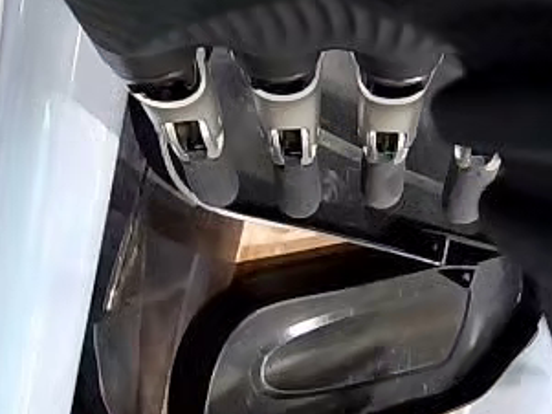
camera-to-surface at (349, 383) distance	34.9cm
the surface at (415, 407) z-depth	38.6cm
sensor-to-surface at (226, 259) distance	27.8cm
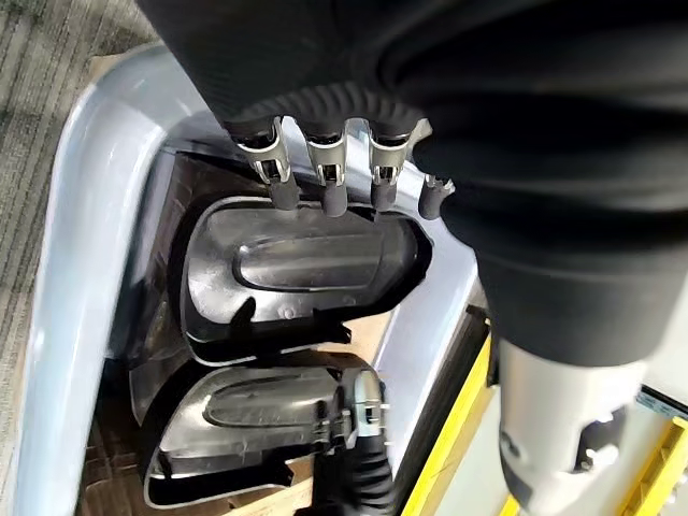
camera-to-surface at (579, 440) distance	7.0cm
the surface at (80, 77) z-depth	58.7cm
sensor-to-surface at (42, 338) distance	17.6cm
